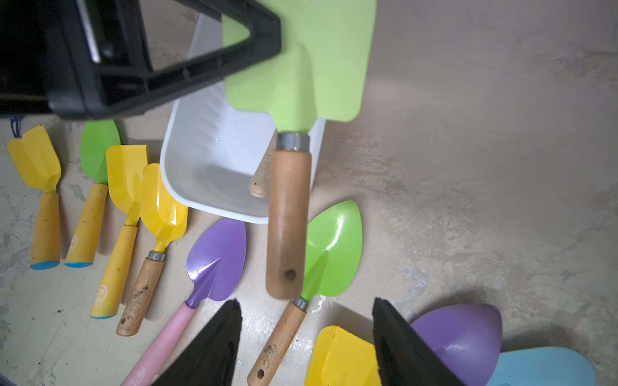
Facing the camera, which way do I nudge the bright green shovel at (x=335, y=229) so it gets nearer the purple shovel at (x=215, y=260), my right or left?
right
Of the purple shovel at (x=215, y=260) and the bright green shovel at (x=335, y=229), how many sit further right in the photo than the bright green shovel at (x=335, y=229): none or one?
none
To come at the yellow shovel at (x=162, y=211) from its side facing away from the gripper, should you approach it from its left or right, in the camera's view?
left
